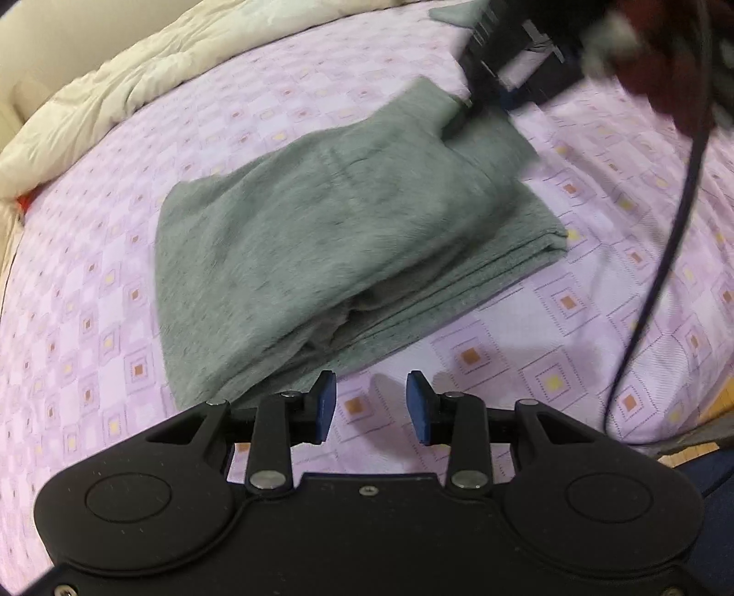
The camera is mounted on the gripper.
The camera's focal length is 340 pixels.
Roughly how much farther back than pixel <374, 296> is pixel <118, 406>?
0.034 metres

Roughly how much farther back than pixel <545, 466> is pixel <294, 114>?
0.261 metres

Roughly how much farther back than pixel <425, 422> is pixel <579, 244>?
0.092 metres

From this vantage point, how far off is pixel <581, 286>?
0.182 metres

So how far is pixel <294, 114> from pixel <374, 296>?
0.265 metres

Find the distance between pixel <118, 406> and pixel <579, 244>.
0.371 metres

